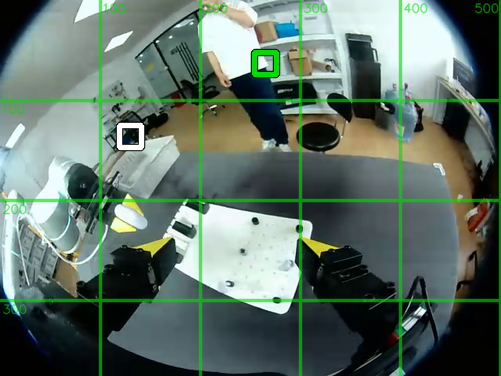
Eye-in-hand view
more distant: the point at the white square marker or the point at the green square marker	The point at the white square marker
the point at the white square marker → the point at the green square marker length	2.914 m
